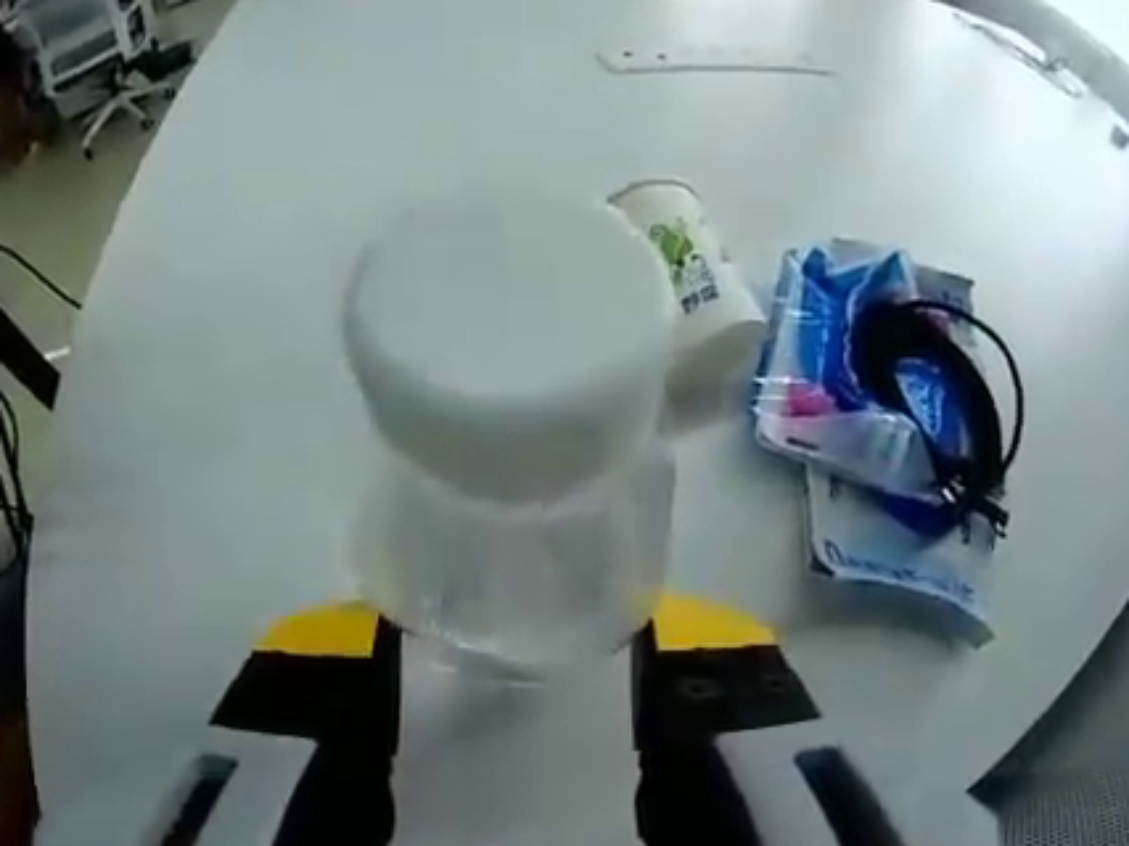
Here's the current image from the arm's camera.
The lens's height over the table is 208 mm.
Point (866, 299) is 29 mm above the table.
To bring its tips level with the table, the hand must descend 78 mm.
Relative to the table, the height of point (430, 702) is 0 mm.
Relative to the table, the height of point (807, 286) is 22 mm.
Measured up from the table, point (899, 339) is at 23 mm.
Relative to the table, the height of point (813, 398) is 24 mm.
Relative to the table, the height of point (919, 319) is 24 mm.
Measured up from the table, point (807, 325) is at 23 mm.
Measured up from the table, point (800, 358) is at 22 mm.
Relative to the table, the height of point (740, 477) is 0 mm.
